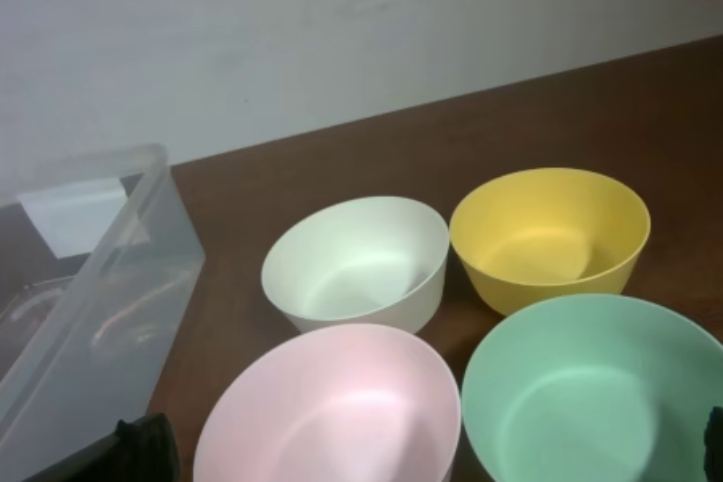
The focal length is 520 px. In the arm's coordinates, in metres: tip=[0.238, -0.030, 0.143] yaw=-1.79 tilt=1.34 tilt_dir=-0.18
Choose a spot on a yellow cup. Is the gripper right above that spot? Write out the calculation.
Yellow cup: at (549, 224)
Going straight down, the gripper lands: below the image
Gap right in the image ~ 0.064 m
Gap up in the image ~ 0.259 m
Image right, in the arm's axes = (cos(yaw), sin(yaw)) = (cos(-1.79), sin(-1.79)) = (-0.217, -0.976)
Image up, in the arm's axes = (-sin(yaw), cos(yaw)) = (0.976, -0.217)
Move = gap right * image right + gap up * image up = 0.064 * (-0.217, -0.976) + 0.259 * (0.976, -0.217) = (0.239, -0.119) m
New position = tip + move = (0.238, -0.030) + (0.239, -0.119) = (0.477, -0.149) m
Distance to move = sqrt(0.239**2 + (-0.119)**2) = 0.267 m
Lined up (within 0.02 m)? 0.267 >= 0.02, so no
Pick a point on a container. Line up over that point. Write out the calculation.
Container: at (63, 257)
Going straight down, the gripper lands: below the image
Gap right in the image ~ -0.324 m
Gap up in the image ~ 0.275 m
Image right, in the arm's axes = (cos(yaw), sin(yaw)) = (cos(-1.79), sin(-1.79)) = (-0.217, -0.976)
Image up, in the arm's axes = (-sin(yaw), cos(yaw)) = (0.976, -0.217)
Move = gap right * image right + gap up * image up = -0.324 * (-0.217, -0.976) + 0.275 * (0.976, -0.217) = (0.339, 0.257) m
New position = tip + move = (0.238, -0.030) + (0.339, 0.257) = (0.577, 0.227) m
Distance to move = sqrt(0.339**2 + 0.257**2) = 0.425 m
Lined up before moving (within 0.02 m)? 0.425 >= 0.02, so no
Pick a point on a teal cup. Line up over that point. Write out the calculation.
Teal cup: at (599, 374)
Going straight down, the gripper lands: below the image
Gap right in the image ~ 0.068 m
Gap up in the image ~ 0.127 m
Image right, in the arm's axes = (cos(yaw), sin(yaw)) = (cos(-1.79), sin(-1.79)) = (-0.217, -0.976)
Image up, in the arm's axes = (-sin(yaw), cos(yaw)) = (0.976, -0.217)
Move = gap right * image right + gap up * image up = 0.068 * (-0.217, -0.976) + 0.127 * (0.976, -0.217) = (0.109, -0.094) m
New position = tip + move = (0.238, -0.030) + (0.109, -0.094) = (0.347, -0.124) m
Distance to move = sqrt(0.109**2 + (-0.094)**2) = 0.144 m
Lined up before moving (within 0.02 m)? 0.144 >= 0.02, so no
